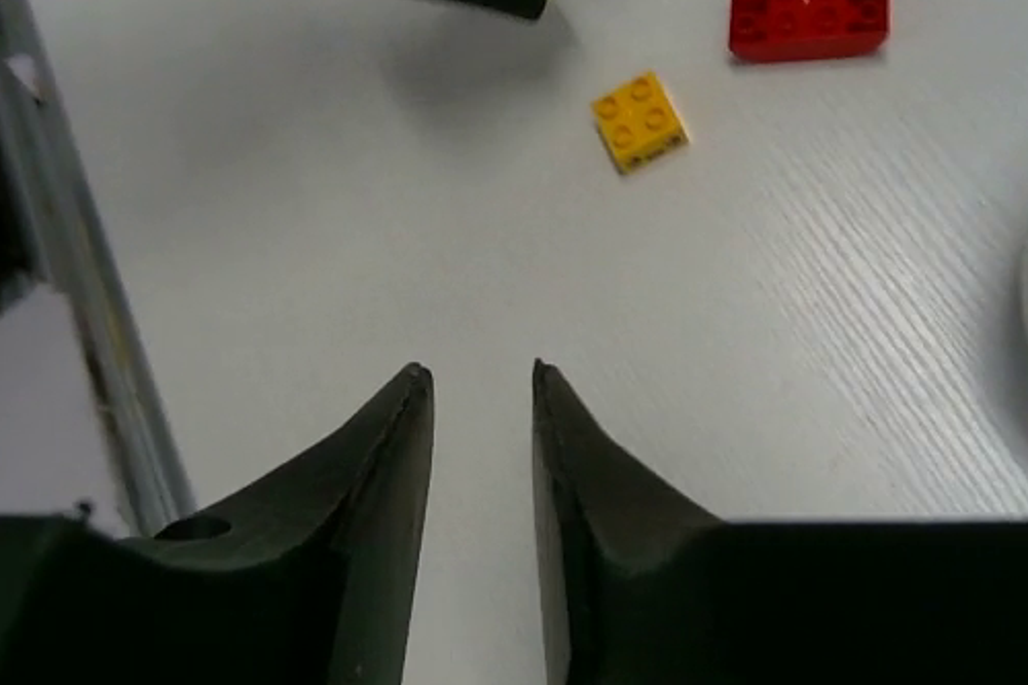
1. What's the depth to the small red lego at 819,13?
The distance from the camera to the small red lego at 819,13 is 13.0in.
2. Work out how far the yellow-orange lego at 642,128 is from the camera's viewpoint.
The distance between the camera and the yellow-orange lego at 642,128 comes out to 13.7in.
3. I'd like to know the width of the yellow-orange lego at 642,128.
A grasp on the yellow-orange lego at 642,128 requires a jaw opening of about 1.3in.
